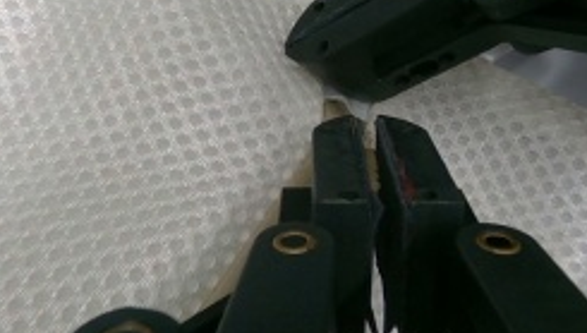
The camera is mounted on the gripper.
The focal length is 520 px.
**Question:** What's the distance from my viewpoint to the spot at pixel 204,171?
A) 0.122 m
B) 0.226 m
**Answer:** A) 0.122 m

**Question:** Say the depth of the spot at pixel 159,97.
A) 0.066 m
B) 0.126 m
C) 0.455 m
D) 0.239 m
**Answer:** B) 0.126 m

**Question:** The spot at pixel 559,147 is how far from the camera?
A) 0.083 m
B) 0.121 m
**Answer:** B) 0.121 m

